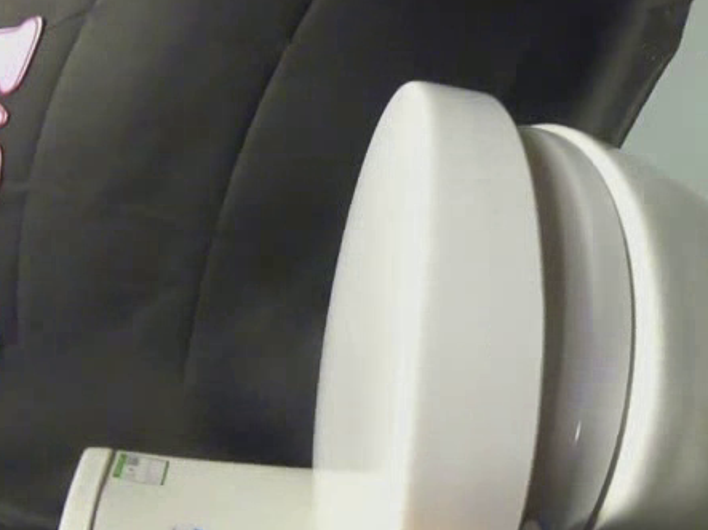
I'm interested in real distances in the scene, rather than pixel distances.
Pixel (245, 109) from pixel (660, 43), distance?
About 26.7 inches.
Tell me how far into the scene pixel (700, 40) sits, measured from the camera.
About 22.7 inches.
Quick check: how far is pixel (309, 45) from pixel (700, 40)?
About 22.6 inches.
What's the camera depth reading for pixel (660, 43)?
About 27.6 inches.
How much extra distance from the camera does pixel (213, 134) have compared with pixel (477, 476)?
About 26.7 inches.
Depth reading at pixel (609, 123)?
About 31.1 inches.
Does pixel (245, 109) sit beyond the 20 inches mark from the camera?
Yep.
